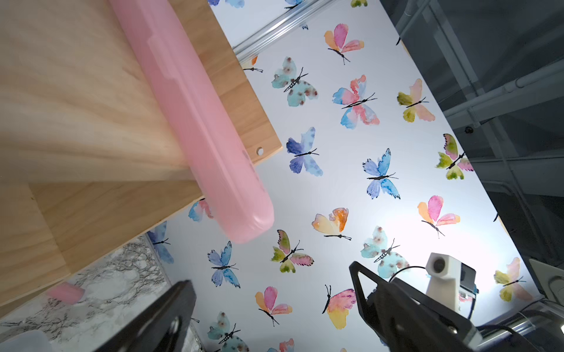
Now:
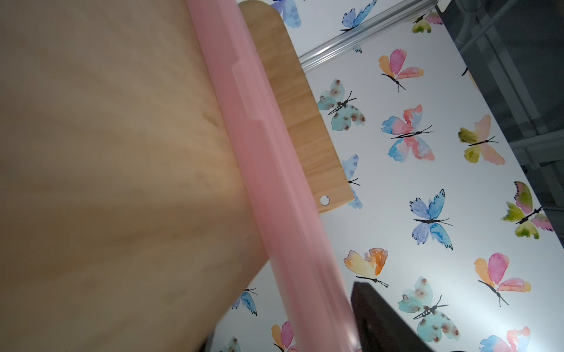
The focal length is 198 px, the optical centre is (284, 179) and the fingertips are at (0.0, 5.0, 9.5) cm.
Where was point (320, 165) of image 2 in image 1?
[252, 123]
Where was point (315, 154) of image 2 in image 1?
[247, 114]
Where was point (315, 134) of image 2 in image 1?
[245, 97]
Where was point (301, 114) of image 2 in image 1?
[232, 82]
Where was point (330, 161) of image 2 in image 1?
[260, 118]
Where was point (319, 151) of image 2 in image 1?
[250, 111]
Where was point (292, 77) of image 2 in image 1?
[222, 50]
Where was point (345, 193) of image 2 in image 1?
[275, 143]
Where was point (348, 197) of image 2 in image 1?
[277, 146]
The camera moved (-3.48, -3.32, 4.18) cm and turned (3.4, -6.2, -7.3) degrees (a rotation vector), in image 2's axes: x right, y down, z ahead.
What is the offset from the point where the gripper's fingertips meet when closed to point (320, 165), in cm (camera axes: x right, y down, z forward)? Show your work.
In image 1: (252, 123)
Lens distortion: small
Corrected for the turn = (252, 123) rotated by (-3.4, 6.2, 7.3) degrees = (280, 134)
Disparity in x = 280 − 320 = -40 px
Pixels from centre = 280 − 284 = -4 px
Depth = (focal length × move right − pixels from centre × move ahead) / disparity = (198 × (-3.48) − (-4) × 4.18) / (-40) = (-689.04 − (-16.72)) / (-40) = -672.32 / (-40) = 16.8 cm
Right of the camera = (x − centre x) × depth / focal length = (320 − 284) × 16.8 / 198 = 3.1 cm
Down from the camera = (y − centre y) × depth / focal length = (165 − 179) × 16.8 / 198 = -1.2 cm
Offset = (right, down, depth) − fingertips = (3.1, -1.2, 16.8) − (0.0, 5.0, 9.5) = (3.1, -6.2, 7.3) cm
Would the fingertips close on that exact spot? no
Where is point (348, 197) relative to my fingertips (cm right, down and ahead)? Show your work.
In image 1: (277, 146)
Lens distortion: small
Corrected for the turn = (277, 146) rotated by (-3.4, 6.2, 7.3) degrees = (302, 159)
Disparity in x = 302 − 348 = -46 px
Pixels from centre = 302 − 284 = 18 px
Depth = (focal length × move right − pixels from centre × move ahead) / disparity = (198 × (-3.48) − 18 × 4.18) / (-46) = (-689.04 − 75.24) / (-46) = -764.28 / (-46) = 16.6 cm
Right of the camera = (x − centre x) × depth / focal length = (348 − 284) × 16.6 / 198 = 5.4 cm
Down from the camera = (y − centre y) × depth / focal length = (197 − 179) × 16.6 / 198 = 1.5 cm
Offset = (right, down, depth) − fingertips = (5.4, 1.5, 16.6) − (0.0, 5.0, 9.5) = (5.4, -3.5, 7.1) cm
Would the fingertips close on that exact spot? no
